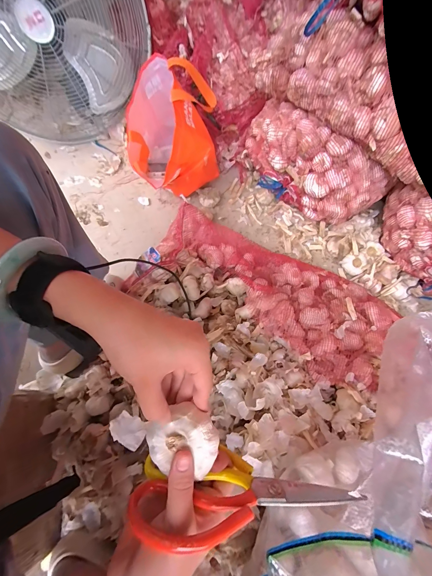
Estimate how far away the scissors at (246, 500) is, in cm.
22.3
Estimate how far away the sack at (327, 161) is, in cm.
64.8
